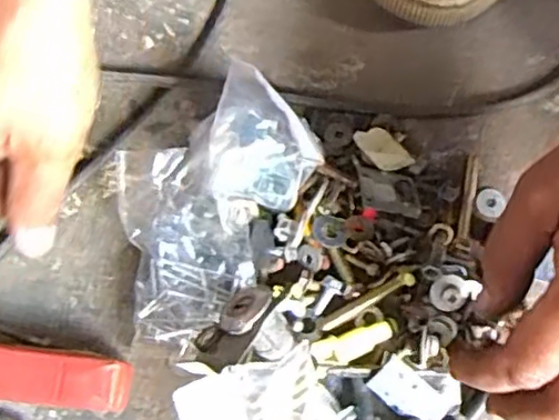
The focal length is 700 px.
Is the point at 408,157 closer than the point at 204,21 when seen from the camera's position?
Yes

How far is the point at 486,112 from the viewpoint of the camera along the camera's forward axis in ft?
1.305

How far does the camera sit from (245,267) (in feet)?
1.198

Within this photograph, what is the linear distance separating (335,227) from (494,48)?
145mm

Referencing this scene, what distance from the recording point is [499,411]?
308 millimetres

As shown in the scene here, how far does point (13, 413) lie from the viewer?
366 mm

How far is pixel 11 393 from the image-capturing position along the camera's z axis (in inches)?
13.58

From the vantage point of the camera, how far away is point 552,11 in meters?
0.418

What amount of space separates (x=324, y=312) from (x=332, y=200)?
5.9 cm

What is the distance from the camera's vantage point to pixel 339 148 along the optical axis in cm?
38.9

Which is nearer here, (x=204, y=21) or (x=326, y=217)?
(x=326, y=217)

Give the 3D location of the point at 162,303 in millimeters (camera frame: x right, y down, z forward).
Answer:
(-60, 49, 366)

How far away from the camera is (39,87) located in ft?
0.995

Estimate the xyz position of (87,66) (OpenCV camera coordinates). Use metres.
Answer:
(-0.081, -0.060, 0.314)

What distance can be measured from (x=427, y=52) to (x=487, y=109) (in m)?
0.049

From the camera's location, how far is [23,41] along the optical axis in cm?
29.9

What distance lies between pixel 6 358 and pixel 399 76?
0.260 m

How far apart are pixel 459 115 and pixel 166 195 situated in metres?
0.170

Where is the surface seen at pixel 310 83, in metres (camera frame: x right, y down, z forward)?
(0.019, -0.071, 0.412)

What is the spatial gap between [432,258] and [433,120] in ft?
0.288
